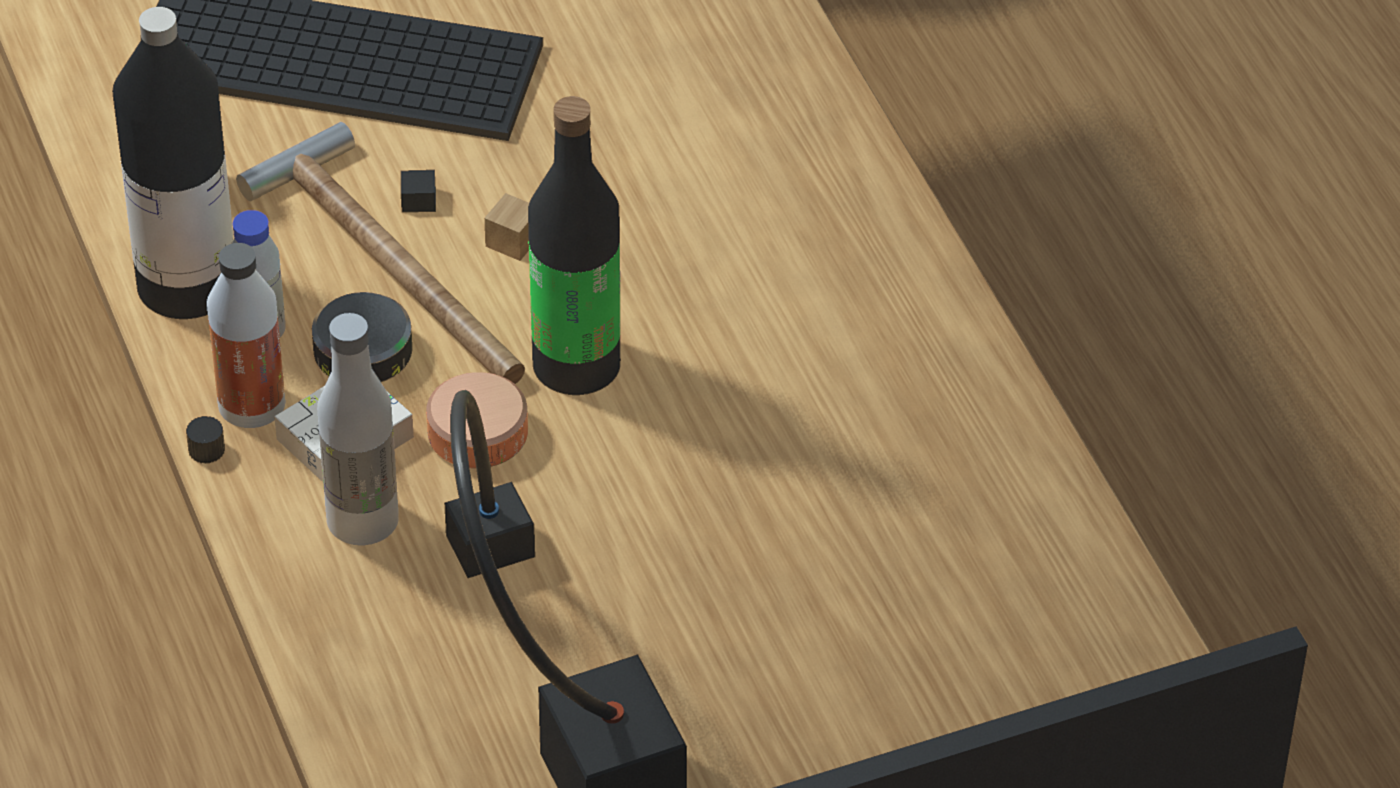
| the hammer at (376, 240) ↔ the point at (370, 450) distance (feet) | 1 |
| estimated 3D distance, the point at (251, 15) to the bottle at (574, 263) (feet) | 2 |
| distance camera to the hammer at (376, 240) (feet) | 12 |
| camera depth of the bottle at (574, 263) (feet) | 12 |
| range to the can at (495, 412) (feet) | 12 |
